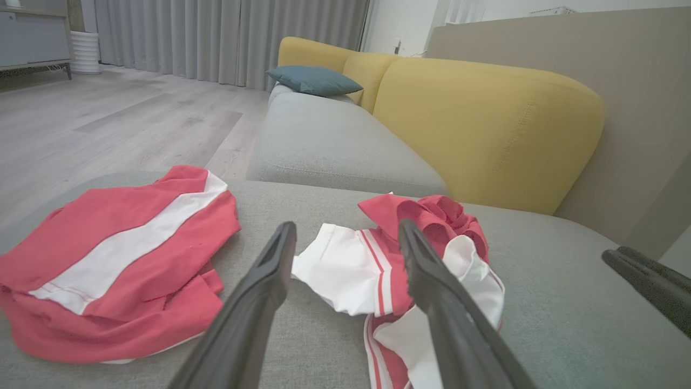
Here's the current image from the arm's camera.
Seen from the camera, the teal cushion @ (313, 80) lies at a depth of 1596 millimetres.
Comparing how far the spot at pixel (265, 210) and the yellow sofa backrest @ (486, 125) are from the camera, the nearer is the spot at pixel (265, 210).
The camera's distance to the spot at pixel (218, 39) comes out to 3053 millimetres.
